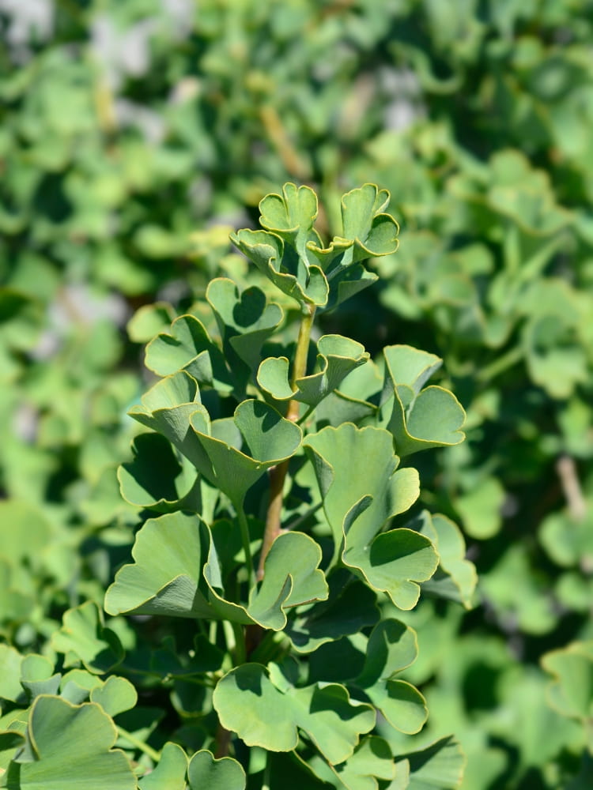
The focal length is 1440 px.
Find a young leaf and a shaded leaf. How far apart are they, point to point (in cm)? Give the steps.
Young leaf: at (419, 403), depth ≈ 44.5 cm
Shaded leaf: at (291, 712), depth ≈ 43.3 cm
Offset across the image ≈ 10.1 cm
Depth offset = 44.5 - 43.3 = 1.2 cm
Distance = √(offset across the image² + depth offset²) = √(10.1² + 1.2²) = 10.2 cm
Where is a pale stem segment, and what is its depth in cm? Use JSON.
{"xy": [283, 466], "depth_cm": 44.9}
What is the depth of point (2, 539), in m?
0.592
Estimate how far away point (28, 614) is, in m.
0.522
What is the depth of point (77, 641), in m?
0.464
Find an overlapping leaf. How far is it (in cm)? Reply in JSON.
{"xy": [200, 576], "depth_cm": 43.4}
